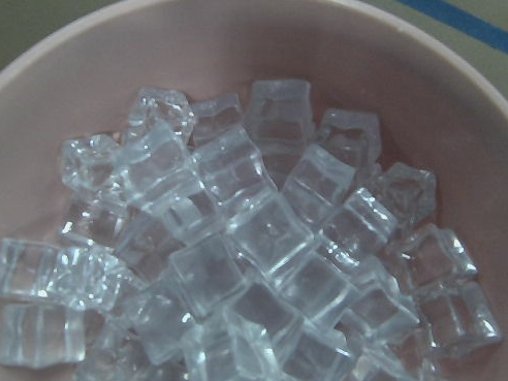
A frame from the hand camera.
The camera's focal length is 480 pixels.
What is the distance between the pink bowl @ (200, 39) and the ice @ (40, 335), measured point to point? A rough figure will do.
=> 12 cm.
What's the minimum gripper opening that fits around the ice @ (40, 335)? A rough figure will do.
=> 3 cm.
